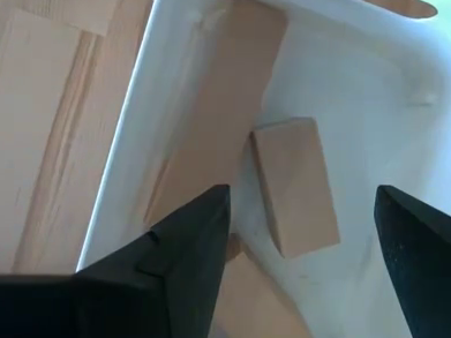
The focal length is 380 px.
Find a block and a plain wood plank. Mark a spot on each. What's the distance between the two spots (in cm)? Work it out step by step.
Block: pixel (257, 316), depth ≈ 17.6 cm
Plain wood plank: pixel (286, 142), depth ≈ 17.5 cm
Gap across the image ≈ 8.3 cm
Depth gap = 17.6 − 17.5 = 0.1 cm
Distance = √(gap across the image² + depth gap²) = √(8.3² + 0.1²) = 8.3 cm
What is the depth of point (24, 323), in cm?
3.6
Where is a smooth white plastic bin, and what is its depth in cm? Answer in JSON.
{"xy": [406, 84], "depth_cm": 21.3}
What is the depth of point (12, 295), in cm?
3.5
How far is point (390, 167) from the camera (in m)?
0.22
